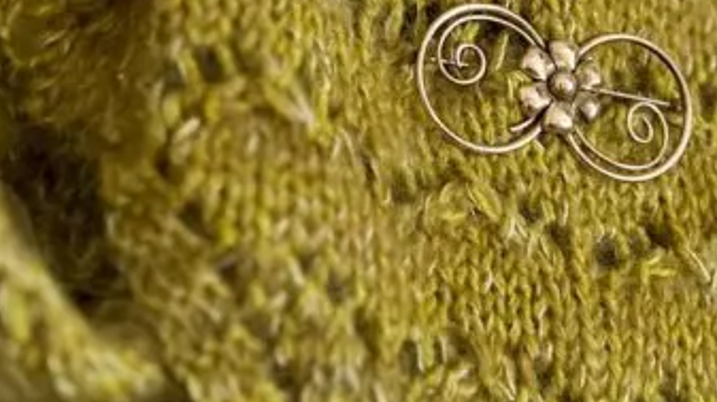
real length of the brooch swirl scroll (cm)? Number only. 5.7
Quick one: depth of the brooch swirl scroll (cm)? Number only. 53.6
